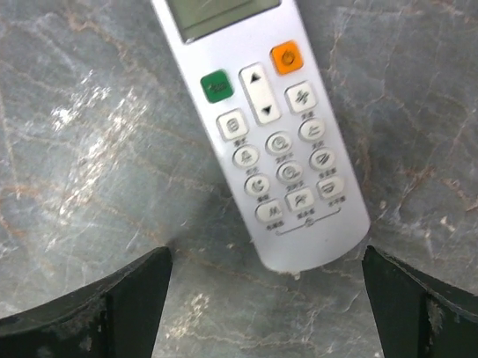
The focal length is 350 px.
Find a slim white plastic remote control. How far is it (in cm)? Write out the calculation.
Location: (243, 54)
Opposite edges: (211, 143), (326, 95)
Span in the image = sqrt((326 - 211)^2 + (143 - 95)^2) = 125 px
Real span: about 4.6 cm
Distance = focal length * real span / span in the image = 350 * 4.6 / 125 = 12.9 cm
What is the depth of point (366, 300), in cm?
16.7
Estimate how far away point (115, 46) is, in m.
0.134
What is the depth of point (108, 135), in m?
0.141
